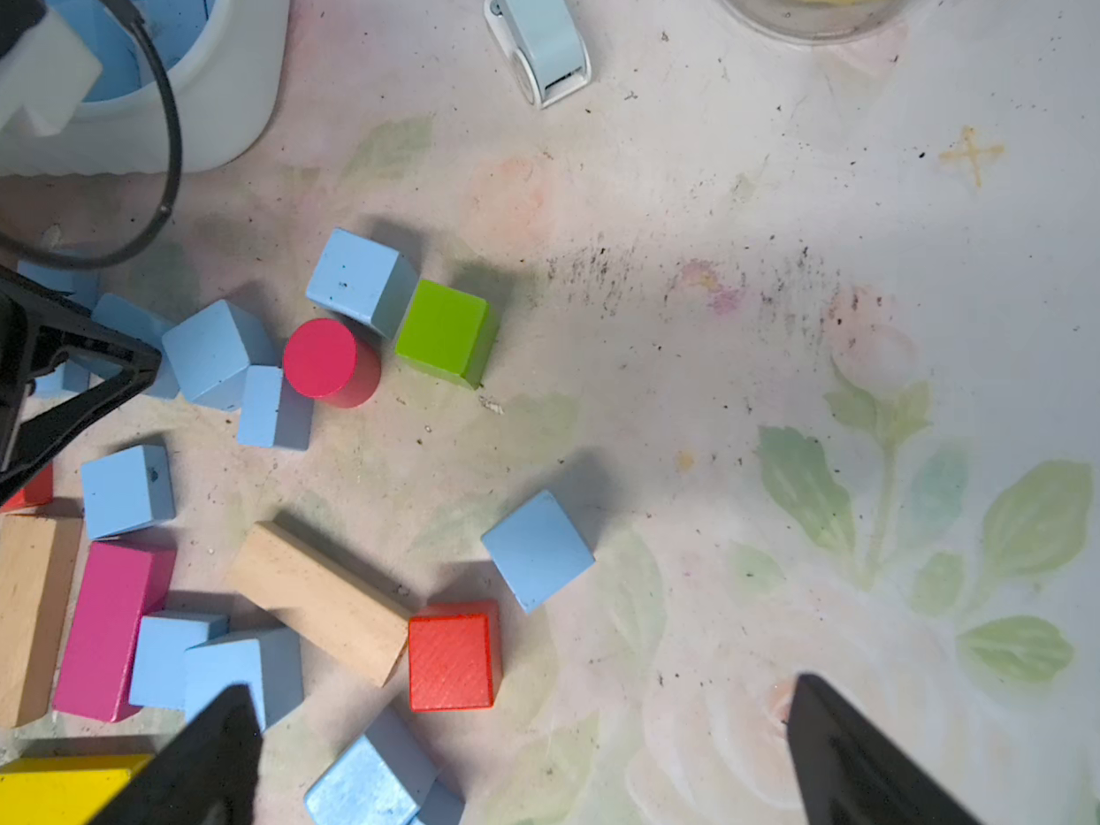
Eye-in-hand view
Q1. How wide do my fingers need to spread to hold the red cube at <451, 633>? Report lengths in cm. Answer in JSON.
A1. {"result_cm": 3.2}

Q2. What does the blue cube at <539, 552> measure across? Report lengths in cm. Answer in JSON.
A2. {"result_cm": 3.0}

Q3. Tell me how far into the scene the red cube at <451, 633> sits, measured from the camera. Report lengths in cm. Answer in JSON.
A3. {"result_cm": 21.1}

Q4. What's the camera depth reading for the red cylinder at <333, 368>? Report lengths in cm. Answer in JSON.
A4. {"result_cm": 23.3}

